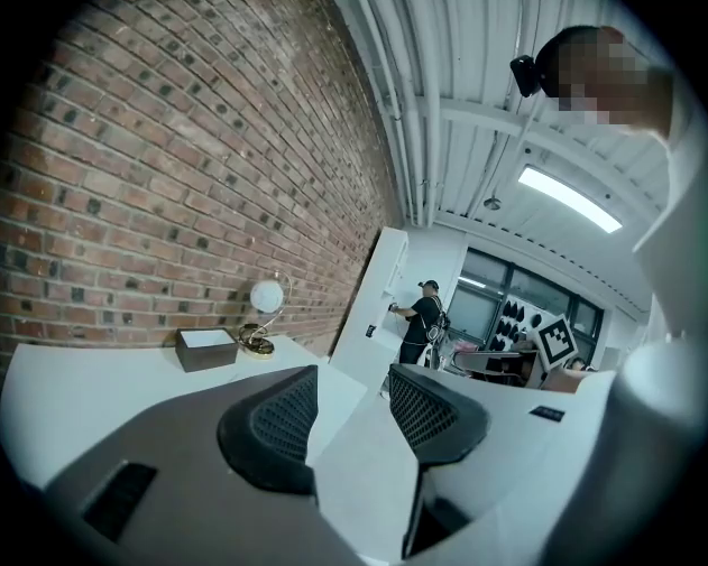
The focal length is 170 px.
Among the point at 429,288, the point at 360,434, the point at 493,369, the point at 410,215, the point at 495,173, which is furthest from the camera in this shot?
the point at 410,215

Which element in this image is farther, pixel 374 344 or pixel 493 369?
pixel 374 344

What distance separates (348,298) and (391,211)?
46.99 inches

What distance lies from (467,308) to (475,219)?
1.510 metres

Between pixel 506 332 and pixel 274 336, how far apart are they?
3.392 m

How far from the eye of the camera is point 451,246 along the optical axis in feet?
8.339

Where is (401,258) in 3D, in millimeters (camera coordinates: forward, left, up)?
(1834, -524, 275)

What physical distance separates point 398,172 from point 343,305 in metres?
1.595

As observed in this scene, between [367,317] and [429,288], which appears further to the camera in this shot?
[429,288]

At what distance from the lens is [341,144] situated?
835 mm

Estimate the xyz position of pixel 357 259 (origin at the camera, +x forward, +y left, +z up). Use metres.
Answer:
(1.617, -0.033, 0.228)

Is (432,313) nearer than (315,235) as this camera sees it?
No

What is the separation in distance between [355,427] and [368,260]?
169.1cm

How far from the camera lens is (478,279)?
8.463 feet

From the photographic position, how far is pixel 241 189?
1.651ft

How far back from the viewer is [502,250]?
2.316 metres

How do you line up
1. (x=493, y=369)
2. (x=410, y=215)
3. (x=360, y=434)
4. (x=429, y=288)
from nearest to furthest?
(x=493, y=369) < (x=360, y=434) < (x=429, y=288) < (x=410, y=215)

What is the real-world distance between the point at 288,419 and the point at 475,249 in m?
3.486

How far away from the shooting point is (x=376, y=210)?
1.600 m

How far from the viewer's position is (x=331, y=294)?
1394 mm

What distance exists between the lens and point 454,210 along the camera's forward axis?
2414 mm

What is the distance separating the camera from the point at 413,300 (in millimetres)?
2593

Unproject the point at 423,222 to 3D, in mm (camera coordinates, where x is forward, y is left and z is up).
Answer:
(2499, -1105, 964)
